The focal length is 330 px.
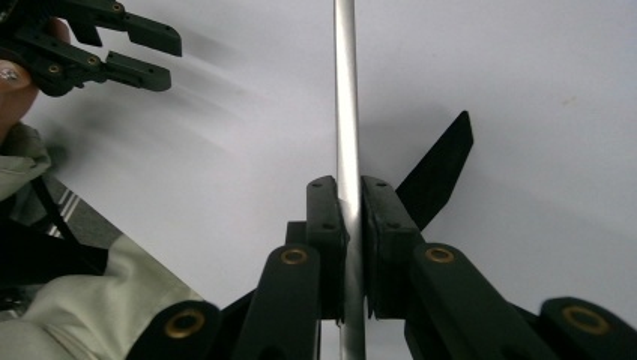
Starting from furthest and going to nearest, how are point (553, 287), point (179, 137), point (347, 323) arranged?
point (179, 137) > point (553, 287) > point (347, 323)

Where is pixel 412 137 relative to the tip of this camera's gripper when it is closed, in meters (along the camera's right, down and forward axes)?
(0.060, -0.038, 0.127)

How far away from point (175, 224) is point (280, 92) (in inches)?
5.87

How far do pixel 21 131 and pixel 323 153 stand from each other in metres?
0.311

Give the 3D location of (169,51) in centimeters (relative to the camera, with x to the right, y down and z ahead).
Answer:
(-12.2, -10.5, 26.6)

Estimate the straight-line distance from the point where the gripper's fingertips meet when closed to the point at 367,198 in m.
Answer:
0.020

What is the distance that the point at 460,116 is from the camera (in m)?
0.230

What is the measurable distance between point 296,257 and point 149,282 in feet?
0.997

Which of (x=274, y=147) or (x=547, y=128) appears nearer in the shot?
(x=547, y=128)

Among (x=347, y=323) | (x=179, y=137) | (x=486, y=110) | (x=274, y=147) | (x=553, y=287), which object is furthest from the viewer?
(x=179, y=137)

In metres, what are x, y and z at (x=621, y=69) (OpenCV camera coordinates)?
(0.193, -0.070, 0.207)

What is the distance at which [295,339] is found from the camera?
4.9 cm

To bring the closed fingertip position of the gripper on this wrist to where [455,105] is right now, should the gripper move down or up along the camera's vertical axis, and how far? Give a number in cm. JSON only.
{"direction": "up", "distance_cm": 6.0}

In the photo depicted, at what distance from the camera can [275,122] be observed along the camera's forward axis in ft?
0.906

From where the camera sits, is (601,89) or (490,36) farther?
(490,36)

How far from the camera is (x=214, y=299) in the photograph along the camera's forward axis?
267 millimetres

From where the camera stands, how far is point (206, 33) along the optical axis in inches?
12.39

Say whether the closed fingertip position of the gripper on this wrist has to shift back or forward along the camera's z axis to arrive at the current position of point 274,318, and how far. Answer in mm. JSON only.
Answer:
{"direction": "back", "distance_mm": 60}

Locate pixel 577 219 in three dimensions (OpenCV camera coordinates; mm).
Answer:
(161, 25, 201)

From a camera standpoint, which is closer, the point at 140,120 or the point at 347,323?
the point at 347,323

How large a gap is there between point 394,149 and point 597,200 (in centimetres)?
12.8

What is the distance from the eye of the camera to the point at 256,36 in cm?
29.6

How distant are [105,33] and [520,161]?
421mm

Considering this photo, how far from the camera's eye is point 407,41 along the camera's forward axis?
0.252 metres

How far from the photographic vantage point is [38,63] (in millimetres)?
234

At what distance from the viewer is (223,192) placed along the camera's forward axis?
0.920ft

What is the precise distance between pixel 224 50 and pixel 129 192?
0.533 feet
